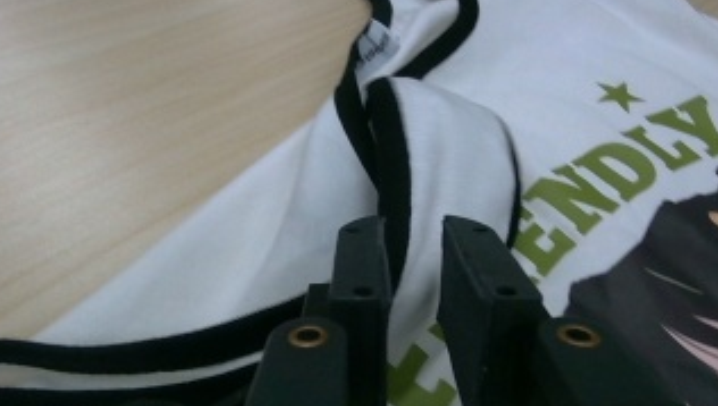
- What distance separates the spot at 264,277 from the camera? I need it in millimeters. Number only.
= 147
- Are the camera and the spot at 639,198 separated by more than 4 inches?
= Yes
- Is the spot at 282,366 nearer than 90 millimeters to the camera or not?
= Yes
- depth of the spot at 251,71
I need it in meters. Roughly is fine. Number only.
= 0.22
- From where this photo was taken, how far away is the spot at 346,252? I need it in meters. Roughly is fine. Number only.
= 0.09
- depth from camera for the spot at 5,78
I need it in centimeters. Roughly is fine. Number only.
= 22
